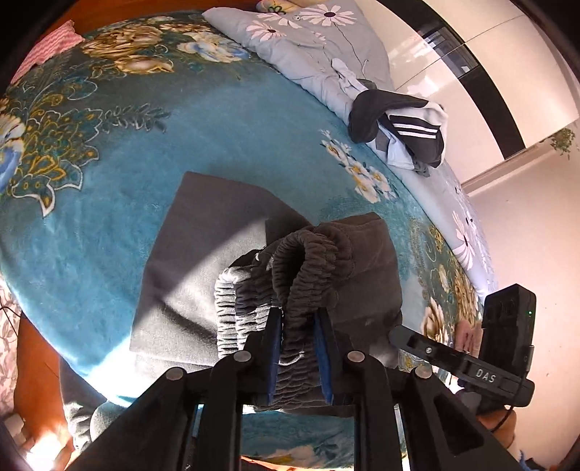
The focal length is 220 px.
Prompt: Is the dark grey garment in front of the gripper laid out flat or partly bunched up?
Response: Partly bunched up

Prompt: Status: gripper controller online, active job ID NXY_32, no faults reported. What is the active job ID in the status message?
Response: The active job ID is NXY_32.

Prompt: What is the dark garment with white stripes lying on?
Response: It is lying on the pale bedding with a flower pattern.

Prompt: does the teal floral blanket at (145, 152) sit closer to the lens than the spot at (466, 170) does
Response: yes

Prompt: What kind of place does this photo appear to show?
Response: A bedroom, with a bed

